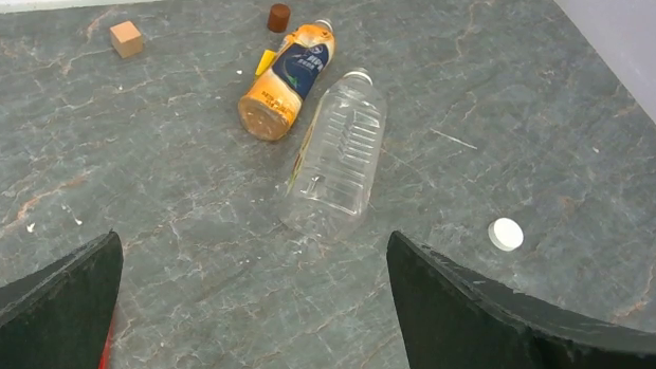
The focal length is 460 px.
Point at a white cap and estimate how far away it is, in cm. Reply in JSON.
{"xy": [506, 236], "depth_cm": 55.4}
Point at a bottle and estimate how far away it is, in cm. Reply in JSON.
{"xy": [270, 105], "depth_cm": 52.6}
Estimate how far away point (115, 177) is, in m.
0.52
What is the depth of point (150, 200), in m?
0.51
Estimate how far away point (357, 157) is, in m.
0.50
